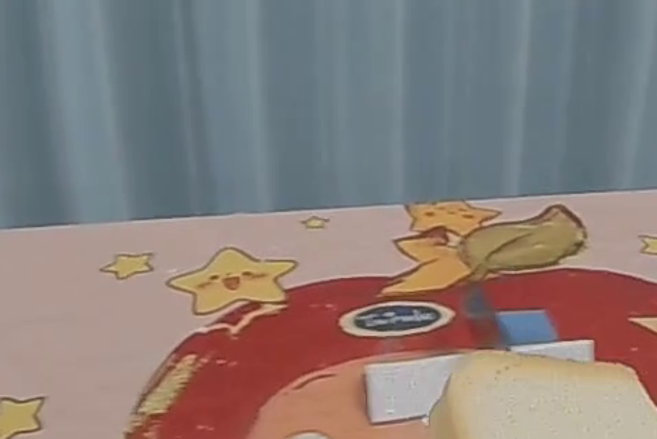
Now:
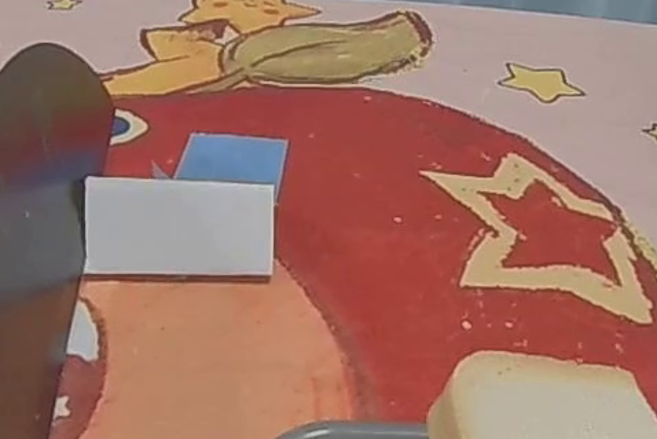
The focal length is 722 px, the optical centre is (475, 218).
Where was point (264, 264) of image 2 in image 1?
hidden
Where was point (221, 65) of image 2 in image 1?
[465, 262]
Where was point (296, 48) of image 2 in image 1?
[505, 244]
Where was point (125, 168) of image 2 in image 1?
[462, 343]
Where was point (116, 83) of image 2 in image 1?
[407, 283]
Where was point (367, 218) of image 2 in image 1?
[616, 351]
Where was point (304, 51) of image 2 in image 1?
[511, 245]
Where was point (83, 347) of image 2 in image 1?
out of view
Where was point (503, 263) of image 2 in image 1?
out of view
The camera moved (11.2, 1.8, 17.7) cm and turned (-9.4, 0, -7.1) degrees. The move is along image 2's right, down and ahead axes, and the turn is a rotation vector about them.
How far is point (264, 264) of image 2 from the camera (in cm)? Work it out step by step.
Match in image 1: hidden, so can't triangulate
Estimated depth ≈ 20.2 cm
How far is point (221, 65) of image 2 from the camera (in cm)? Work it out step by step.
Match in image 1: (465, 262)
Lens distortion: too large to triangulate
Estimated depth ≈ 32.0 cm
